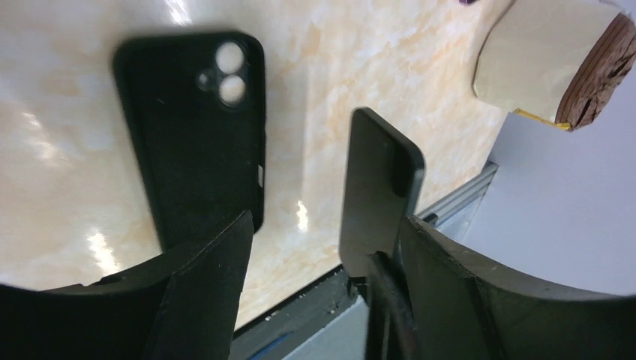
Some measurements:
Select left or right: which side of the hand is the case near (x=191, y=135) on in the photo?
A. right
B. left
B

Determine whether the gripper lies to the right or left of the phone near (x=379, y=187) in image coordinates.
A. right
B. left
B

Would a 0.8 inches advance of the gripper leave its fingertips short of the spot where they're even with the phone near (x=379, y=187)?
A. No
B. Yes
B

